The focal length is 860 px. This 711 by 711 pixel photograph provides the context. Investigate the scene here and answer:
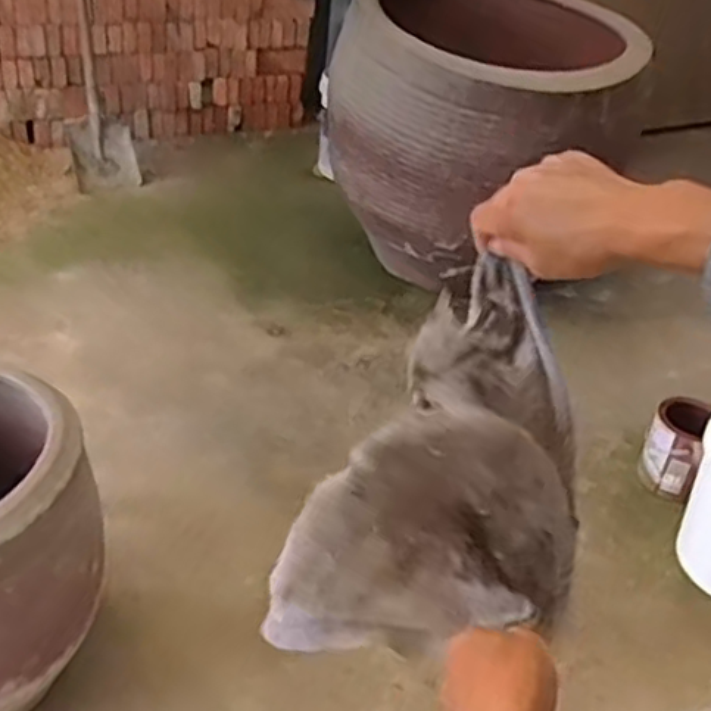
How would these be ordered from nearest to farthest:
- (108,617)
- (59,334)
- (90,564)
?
(90,564) < (108,617) < (59,334)

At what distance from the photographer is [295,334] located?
2406 millimetres

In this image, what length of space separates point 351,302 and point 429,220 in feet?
1.481

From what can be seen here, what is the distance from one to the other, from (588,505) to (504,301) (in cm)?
141.0

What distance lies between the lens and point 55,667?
1229mm

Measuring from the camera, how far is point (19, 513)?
1.077 m

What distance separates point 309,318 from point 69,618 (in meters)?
1.392

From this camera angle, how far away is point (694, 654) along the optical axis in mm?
1593

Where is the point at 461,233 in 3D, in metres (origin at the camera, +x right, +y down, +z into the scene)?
(0.273, -0.315, 2.200)

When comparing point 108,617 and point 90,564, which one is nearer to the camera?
point 90,564

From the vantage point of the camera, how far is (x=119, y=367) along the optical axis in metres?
2.274

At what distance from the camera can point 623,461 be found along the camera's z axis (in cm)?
206.7

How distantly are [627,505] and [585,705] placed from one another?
577mm

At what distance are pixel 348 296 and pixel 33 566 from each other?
1.622 metres

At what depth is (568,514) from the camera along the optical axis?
22.02 inches

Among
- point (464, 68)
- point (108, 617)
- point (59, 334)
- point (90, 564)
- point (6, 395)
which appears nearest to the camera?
point (90, 564)

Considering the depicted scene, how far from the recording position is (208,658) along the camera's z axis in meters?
1.547

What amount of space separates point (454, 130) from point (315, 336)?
2.256ft

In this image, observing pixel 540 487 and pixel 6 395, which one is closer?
pixel 540 487

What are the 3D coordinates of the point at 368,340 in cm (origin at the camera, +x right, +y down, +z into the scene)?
(3.7, -4.1, 240.1)

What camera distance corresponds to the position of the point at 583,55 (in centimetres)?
262.6

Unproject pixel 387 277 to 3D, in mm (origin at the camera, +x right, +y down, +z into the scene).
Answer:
(101, -244, 2676)
